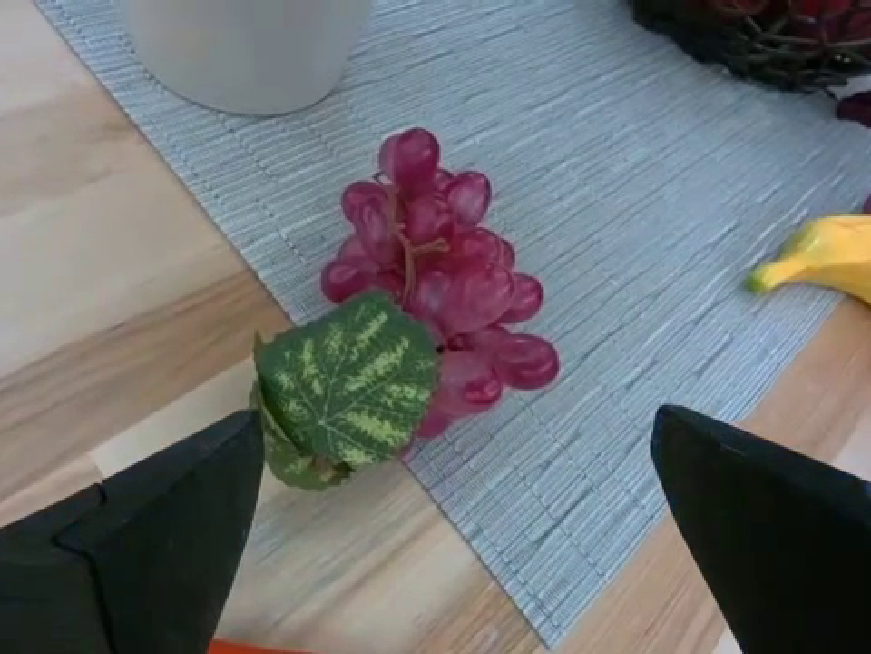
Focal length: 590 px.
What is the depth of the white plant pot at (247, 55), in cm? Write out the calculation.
Actual span: about 8.2 cm
Edge pixels: (140, 57), (347, 57)
Apparent span = 347 - 140 = 207 px
Distance = focal length * actual span / apparent span = 590 * 8.2 / 207 = 23.4 cm
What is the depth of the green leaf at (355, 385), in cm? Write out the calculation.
Actual span: about 4.5 cm
Edge pixels: (280, 424), (434, 346)
Apparent span = sqrt((434 - 280)^2 + (424 - 346)^2) = 173 px
Distance = focal length * actual span / apparent span = 590 * 4.5 / 173 = 15.3 cm
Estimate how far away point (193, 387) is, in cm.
19.0
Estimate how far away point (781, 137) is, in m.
0.353
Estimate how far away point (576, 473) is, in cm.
21.5
